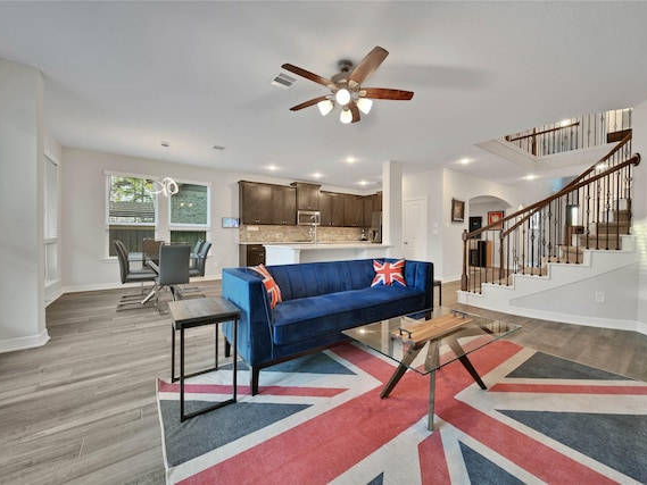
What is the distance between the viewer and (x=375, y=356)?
98.9 inches

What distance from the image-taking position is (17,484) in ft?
4.34

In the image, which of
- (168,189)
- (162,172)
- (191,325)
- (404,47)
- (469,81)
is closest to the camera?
(191,325)

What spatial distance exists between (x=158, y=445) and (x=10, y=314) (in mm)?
2492

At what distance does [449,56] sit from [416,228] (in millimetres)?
4855

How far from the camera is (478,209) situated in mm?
9818

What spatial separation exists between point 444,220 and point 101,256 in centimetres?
731

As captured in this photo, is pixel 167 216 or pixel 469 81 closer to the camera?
pixel 469 81

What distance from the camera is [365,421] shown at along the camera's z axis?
1.66 m

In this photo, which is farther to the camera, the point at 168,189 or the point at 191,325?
the point at 168,189

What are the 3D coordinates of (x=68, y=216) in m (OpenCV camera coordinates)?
(-4.80, -0.49, 5.38)

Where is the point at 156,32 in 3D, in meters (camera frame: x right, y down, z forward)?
(-1.33, -1.68, 2.24)

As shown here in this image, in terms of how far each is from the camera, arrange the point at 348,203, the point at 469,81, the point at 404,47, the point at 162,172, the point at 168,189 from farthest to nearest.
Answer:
1. the point at 348,203
2. the point at 162,172
3. the point at 168,189
4. the point at 469,81
5. the point at 404,47

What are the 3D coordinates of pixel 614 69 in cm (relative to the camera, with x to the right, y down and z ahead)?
(281, -166, 251)

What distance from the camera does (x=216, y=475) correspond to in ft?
4.35

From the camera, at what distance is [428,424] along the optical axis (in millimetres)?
1596

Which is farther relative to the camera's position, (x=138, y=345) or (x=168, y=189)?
(x=168, y=189)

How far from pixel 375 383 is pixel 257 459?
999 millimetres

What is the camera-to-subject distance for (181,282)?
13.4 ft

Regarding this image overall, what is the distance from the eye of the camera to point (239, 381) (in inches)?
85.3

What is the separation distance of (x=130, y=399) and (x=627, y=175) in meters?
6.06

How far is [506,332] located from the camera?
76.6 inches

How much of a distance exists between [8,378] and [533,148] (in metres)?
9.73
